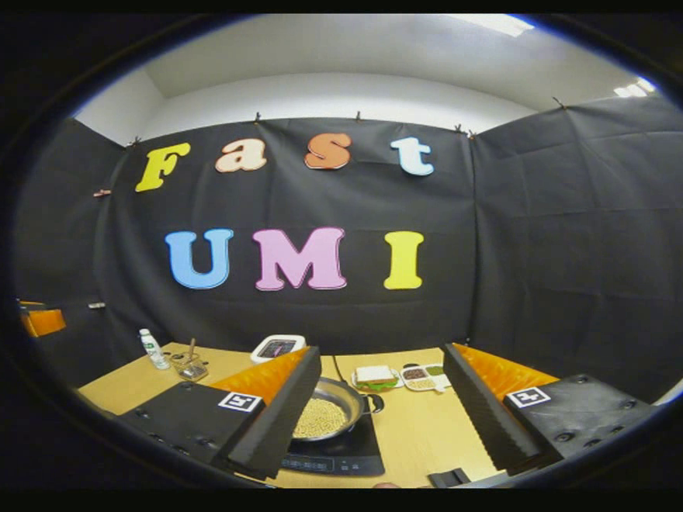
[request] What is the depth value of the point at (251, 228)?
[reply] 0.862m
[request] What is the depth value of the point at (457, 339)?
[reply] 0.895m
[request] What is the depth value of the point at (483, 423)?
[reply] 0.056m
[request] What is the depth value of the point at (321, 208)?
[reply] 0.871m
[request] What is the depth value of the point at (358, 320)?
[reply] 0.867m
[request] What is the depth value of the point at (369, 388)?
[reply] 0.537m
